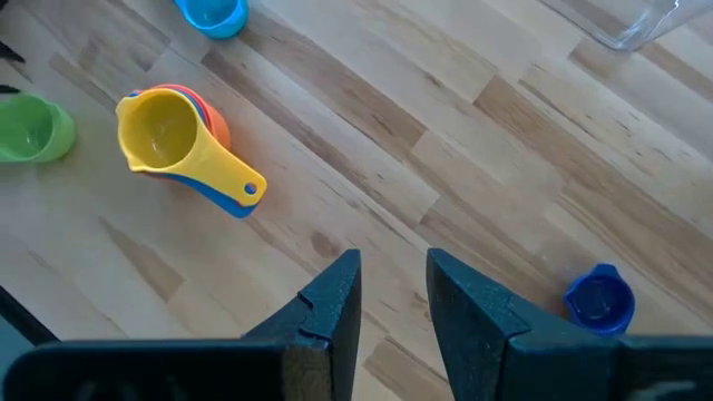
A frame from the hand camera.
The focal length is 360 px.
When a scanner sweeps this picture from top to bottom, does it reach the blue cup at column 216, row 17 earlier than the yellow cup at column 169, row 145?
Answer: Yes.
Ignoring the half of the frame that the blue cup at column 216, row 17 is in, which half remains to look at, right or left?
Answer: Right.
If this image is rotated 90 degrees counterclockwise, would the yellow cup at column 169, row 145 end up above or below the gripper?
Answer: Below.
